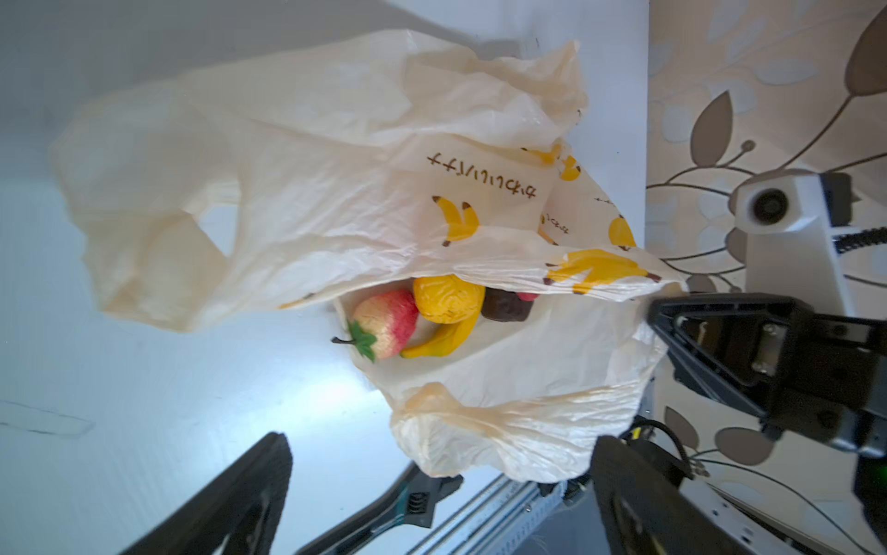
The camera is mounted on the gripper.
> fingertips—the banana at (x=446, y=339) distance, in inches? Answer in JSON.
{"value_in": 8.7}
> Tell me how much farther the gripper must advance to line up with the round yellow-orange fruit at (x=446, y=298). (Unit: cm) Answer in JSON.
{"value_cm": 17.3}
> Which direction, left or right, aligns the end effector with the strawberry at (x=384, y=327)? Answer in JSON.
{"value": "left"}
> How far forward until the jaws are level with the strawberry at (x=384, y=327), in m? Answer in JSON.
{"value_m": 0.147}
